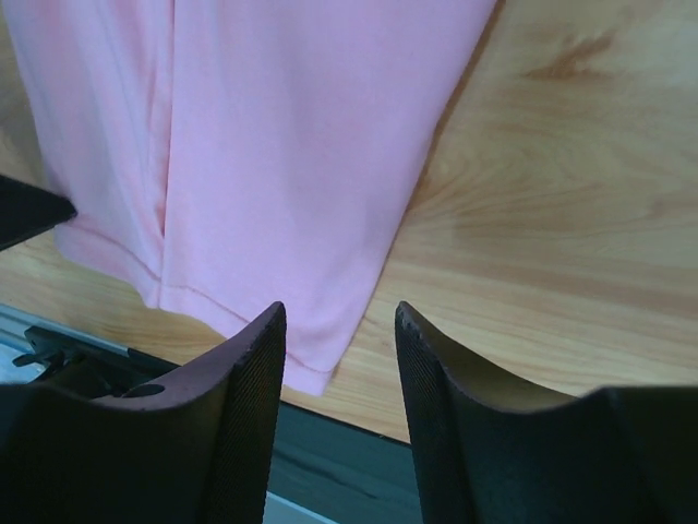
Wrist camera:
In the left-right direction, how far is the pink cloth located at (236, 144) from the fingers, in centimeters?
left 4.9 centimeters

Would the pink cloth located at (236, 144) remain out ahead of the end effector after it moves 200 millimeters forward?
no

